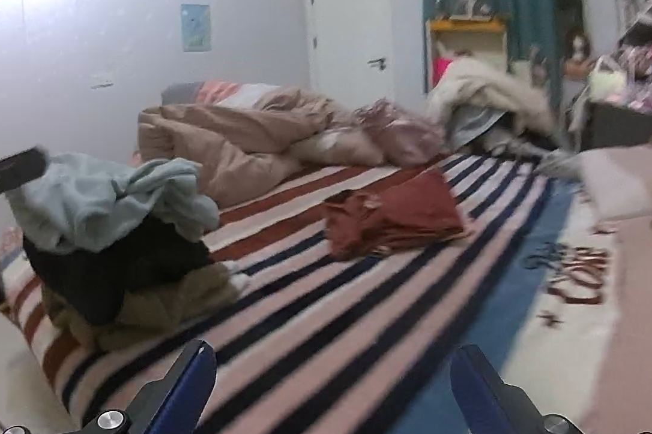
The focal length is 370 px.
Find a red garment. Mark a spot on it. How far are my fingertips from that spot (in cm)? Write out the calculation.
Where the fingertips would meet: pixel (333, 353), depth ≈ 12.9 cm
Red garment: pixel (409, 215), depth ≈ 66.3 cm
Ahead = object depth - fingertip depth = 66.3 - 12.9 = 53.4 cm
Right of the fingertips ≈ 14.3 cm
Down from the fingertips ≈ -10.2 cm
Straight-line distance = √(ahead² + right² + down²) = √(53.4² + 14.3² + (-10.2)²) = 56.2 cm
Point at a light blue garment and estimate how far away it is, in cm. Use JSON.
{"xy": [86, 202], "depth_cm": 32.9}
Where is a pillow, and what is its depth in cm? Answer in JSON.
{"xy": [339, 145], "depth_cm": 116.6}
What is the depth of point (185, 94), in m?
1.249
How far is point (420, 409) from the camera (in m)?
0.323
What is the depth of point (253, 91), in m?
1.258
